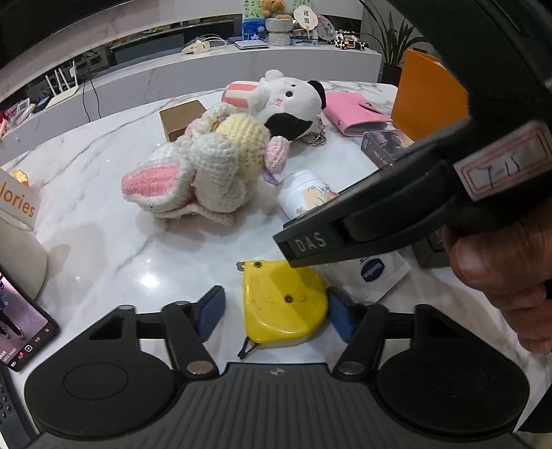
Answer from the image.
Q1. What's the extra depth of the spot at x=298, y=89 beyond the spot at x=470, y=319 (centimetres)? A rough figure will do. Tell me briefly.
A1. Relative to the spot at x=470, y=319, the spot at x=298, y=89 is further back by 9 cm.

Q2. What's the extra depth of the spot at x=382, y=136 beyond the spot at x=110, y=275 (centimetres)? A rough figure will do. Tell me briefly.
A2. Relative to the spot at x=110, y=275, the spot at x=382, y=136 is further back by 9 cm.

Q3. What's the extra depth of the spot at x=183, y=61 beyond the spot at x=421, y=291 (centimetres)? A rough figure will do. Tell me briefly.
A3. Relative to the spot at x=421, y=291, the spot at x=183, y=61 is further back by 77 cm.

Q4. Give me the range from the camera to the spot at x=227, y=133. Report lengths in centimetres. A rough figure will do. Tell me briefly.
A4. From the viewpoint of this photo, the spot at x=227, y=133 is 16 cm away.

